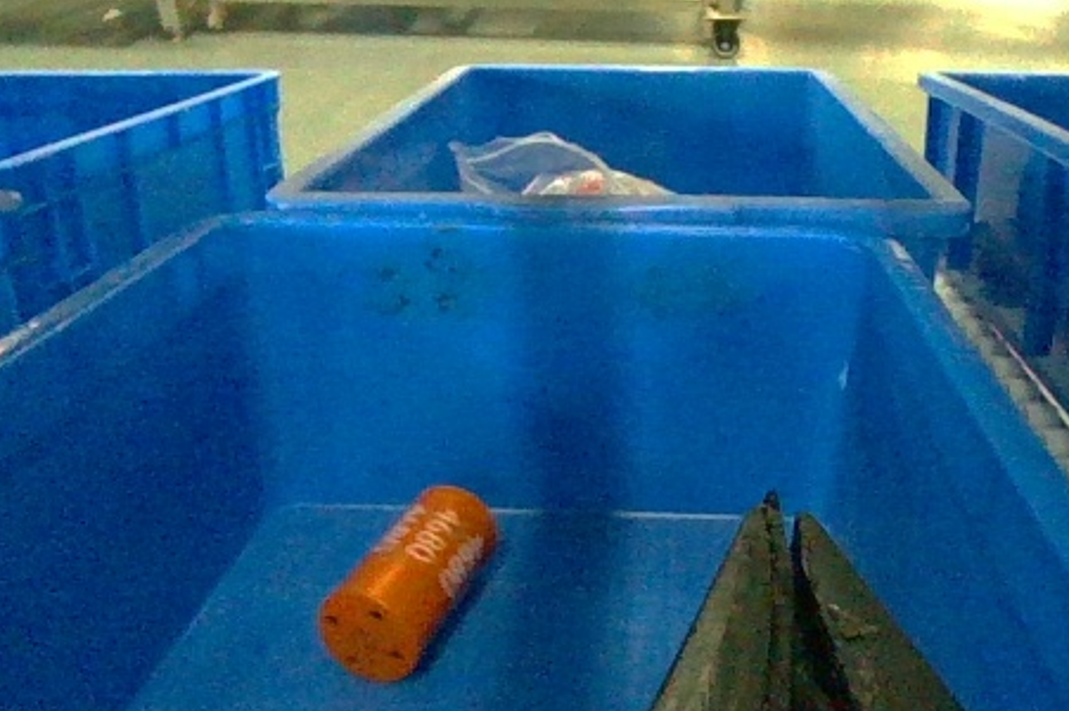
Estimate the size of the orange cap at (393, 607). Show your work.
True span ≈ 9.3 cm
Edges: (343, 664), (486, 505)
Span in pixels = √((486 - 343)² + (664 - 505)²) = 214 px
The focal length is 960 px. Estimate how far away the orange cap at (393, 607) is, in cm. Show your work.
Depth = focal length × true span / span in pixels = 960 × 9.3 / 214 = 41.7 cm
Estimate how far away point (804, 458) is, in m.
0.485
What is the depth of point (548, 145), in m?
0.719
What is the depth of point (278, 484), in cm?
49.0
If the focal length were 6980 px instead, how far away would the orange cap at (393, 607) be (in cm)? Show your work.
Depth = focal length × true span / span in pixels = 6980 × 9.3 / 214 = 303.3 cm
